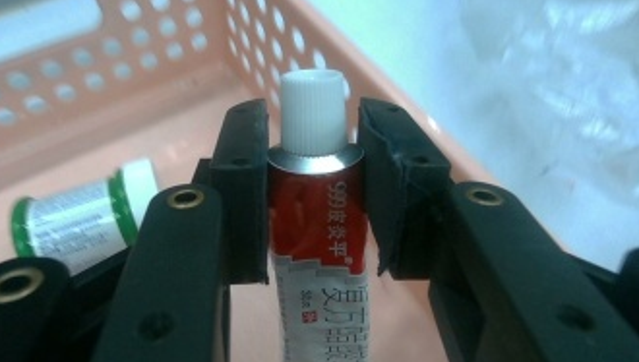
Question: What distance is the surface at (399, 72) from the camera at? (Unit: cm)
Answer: 25.8 centimetres

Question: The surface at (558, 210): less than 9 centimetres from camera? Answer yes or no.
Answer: no

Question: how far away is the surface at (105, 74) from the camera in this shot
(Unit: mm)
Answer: 207 millimetres

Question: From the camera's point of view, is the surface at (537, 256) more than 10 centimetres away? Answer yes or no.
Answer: no

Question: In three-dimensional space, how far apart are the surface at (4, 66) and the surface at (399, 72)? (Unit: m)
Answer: 0.207 metres

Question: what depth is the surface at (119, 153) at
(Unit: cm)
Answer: 21.1 centimetres

